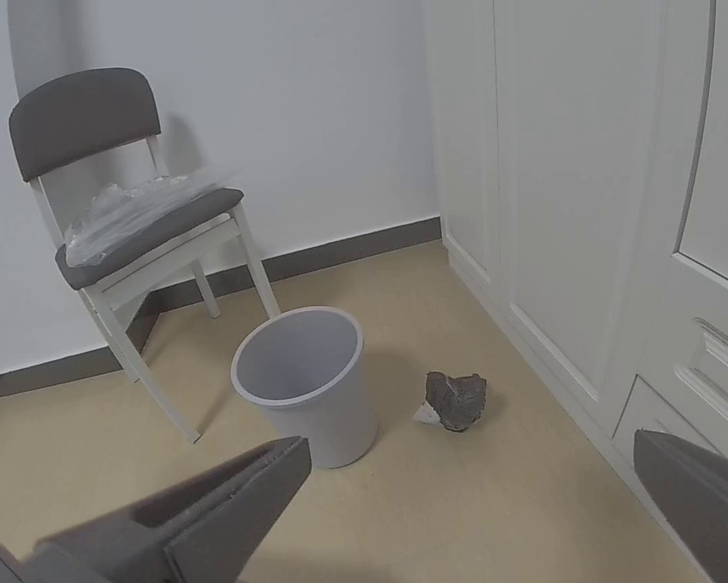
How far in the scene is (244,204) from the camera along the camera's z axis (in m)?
1.16

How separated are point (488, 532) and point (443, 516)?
79mm

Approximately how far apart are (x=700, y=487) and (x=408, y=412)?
0.71 meters

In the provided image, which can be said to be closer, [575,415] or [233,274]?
[575,415]

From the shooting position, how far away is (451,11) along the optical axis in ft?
1.95

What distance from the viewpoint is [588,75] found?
0.31 meters

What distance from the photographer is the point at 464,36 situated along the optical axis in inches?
22.64

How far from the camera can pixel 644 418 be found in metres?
0.36

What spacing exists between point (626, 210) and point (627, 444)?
1.193ft

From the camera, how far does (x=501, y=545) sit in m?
0.46

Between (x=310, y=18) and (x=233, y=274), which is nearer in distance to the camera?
(x=310, y=18)

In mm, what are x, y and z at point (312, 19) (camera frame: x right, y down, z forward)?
(-197, -783, 890)

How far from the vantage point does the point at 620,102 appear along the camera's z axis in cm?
27.5

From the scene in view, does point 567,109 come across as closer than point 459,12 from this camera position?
Yes

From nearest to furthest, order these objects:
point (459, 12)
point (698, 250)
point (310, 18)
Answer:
point (698, 250)
point (459, 12)
point (310, 18)

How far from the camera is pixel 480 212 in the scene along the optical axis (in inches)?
29.40

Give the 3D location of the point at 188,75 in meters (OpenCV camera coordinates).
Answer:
(-0.558, -0.611, 0.927)

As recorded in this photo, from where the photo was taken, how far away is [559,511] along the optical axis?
0.47m

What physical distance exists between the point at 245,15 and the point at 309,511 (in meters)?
1.22

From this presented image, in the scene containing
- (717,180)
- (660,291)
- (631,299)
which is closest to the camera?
(717,180)

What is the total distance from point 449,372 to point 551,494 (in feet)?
1.15

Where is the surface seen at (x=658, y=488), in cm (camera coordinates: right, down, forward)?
(6.9, 5.2, 6.0)

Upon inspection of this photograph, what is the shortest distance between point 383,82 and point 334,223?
0.50 m
